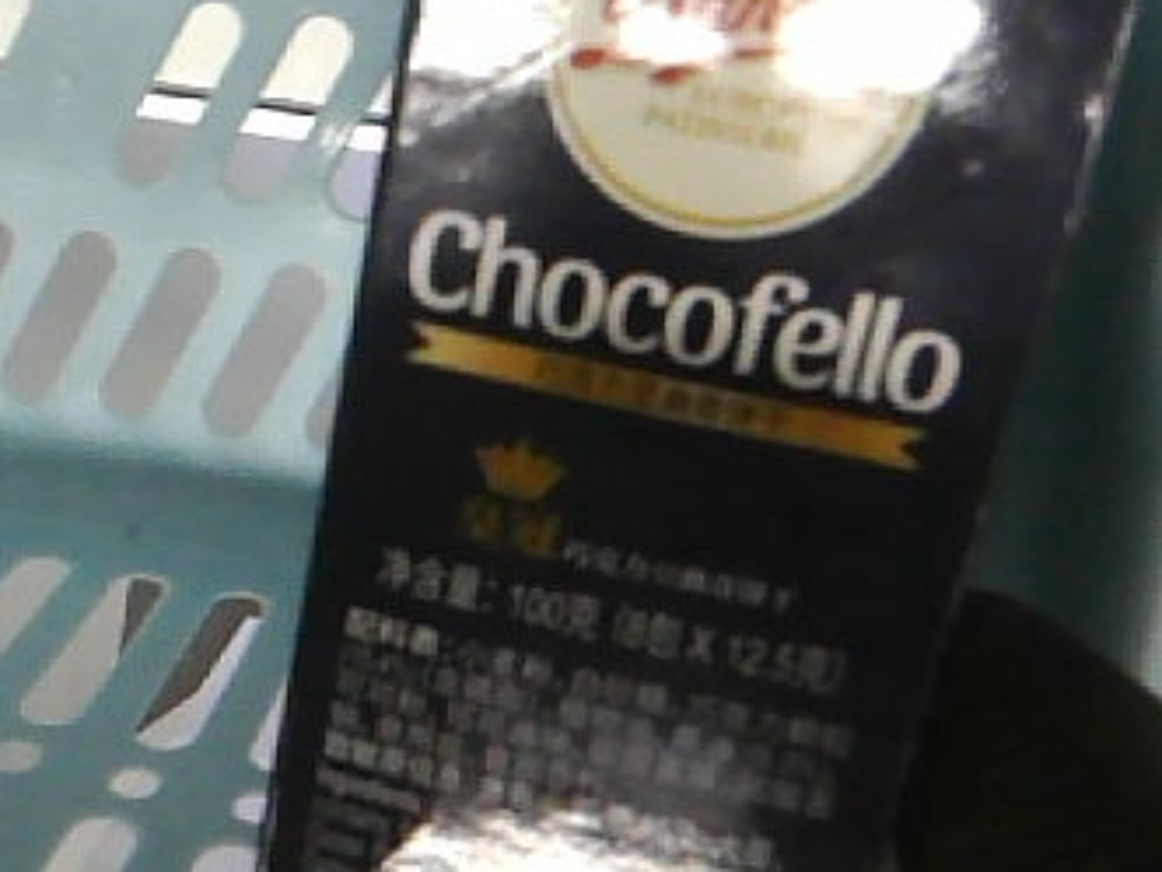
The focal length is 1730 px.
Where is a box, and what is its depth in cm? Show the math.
Location: (715, 460)
Edges: (338, 407), (976, 519)
Size in the image = √((976 − 338)² + (519 − 407)²) = 648 px
Real size ≈ 3.9 cm
Distance = focal length × real size / size in the image = 1730 × 3.9 / 648 = 10.4 cm
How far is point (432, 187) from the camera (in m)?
0.104
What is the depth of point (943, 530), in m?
0.103
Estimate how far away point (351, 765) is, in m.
0.113
